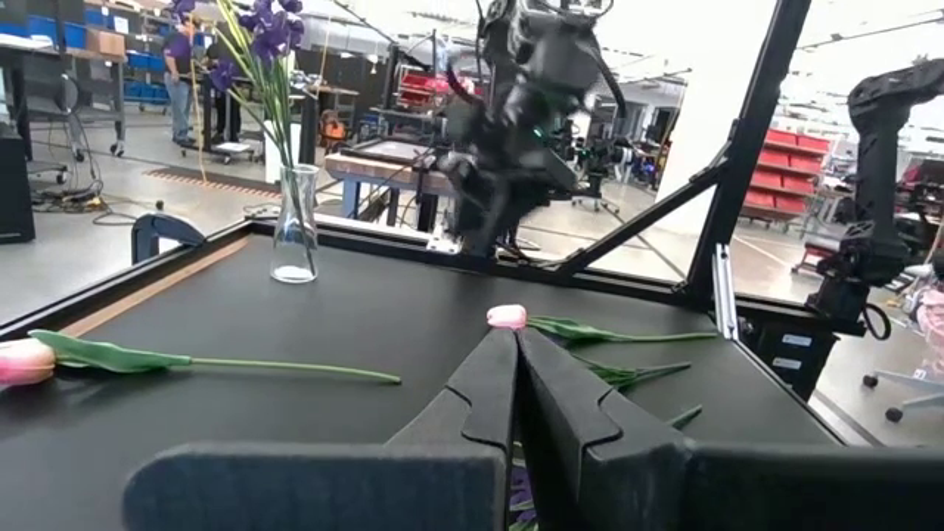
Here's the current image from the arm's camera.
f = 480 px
If the stem seen at (335, 369) is nudged a bit to the left in the camera view, does the horizontal gap between it and the green leaf seen at (80, 353) shrink?
=> Yes
If someone accidentally deleted half the image and the green leaf seen at (80, 353) vanished, which half went, left or right?
=> Left
